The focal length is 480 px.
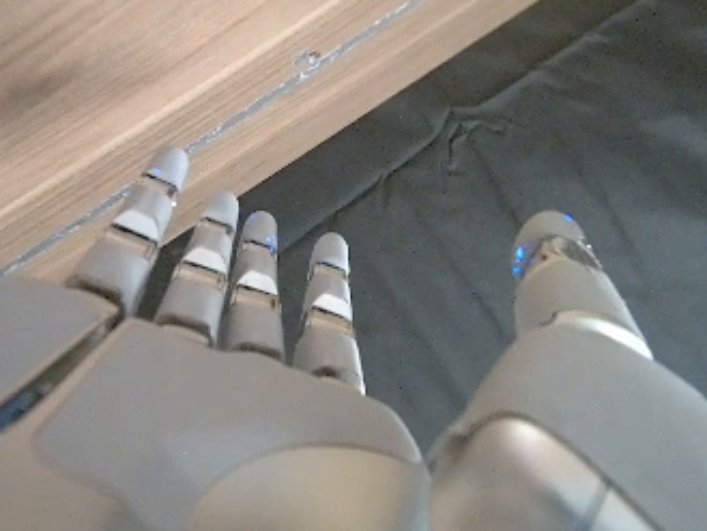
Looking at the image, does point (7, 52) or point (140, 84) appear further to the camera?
point (140, 84)

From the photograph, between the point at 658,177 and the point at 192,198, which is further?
the point at 658,177

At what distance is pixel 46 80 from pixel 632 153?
2.220 ft

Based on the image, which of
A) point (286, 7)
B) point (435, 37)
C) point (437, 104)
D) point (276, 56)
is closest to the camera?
point (286, 7)

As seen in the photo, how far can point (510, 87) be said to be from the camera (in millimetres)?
637

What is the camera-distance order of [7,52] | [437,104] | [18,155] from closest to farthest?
1. [7,52]
2. [18,155]
3. [437,104]

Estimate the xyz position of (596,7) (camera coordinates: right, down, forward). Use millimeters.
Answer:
(312, -312, 650)

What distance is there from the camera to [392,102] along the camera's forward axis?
0.621 meters

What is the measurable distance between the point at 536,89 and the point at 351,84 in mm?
308

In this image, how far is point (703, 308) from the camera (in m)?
0.664

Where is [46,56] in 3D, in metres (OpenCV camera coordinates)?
(-0.119, -0.074, 0.169)

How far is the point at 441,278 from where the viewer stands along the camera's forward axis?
63.4 centimetres

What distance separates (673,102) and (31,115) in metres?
0.731

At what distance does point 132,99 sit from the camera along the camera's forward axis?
0.236 m

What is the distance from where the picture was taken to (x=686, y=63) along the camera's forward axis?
66.0 centimetres

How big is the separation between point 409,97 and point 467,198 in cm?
14.2

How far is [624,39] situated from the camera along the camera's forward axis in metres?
0.654

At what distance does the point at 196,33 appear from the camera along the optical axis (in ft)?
0.709

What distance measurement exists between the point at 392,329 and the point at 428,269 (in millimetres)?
86

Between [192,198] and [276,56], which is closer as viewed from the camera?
[276,56]

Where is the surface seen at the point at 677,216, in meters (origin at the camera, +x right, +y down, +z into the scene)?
(0.408, -0.060, 0.659)

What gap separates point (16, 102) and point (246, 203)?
42.5 cm

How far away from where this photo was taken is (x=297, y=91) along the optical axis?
37.7 centimetres
